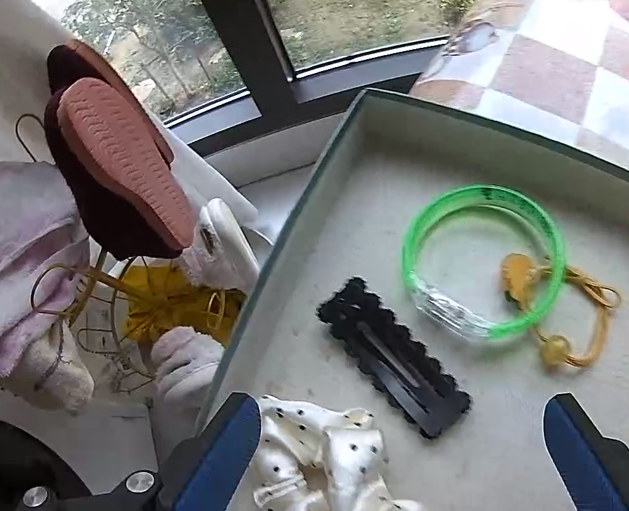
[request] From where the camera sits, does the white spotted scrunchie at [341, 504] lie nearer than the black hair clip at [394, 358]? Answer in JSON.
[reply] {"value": true}
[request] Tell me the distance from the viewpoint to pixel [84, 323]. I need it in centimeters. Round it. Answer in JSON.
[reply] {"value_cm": 70}
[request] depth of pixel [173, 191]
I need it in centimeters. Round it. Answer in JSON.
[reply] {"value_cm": 44}
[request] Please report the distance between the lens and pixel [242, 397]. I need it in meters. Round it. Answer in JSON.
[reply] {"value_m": 0.11}
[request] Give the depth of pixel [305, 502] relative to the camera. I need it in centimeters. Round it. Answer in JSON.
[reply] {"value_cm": 14}
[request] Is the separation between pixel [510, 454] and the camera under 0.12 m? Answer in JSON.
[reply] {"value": false}
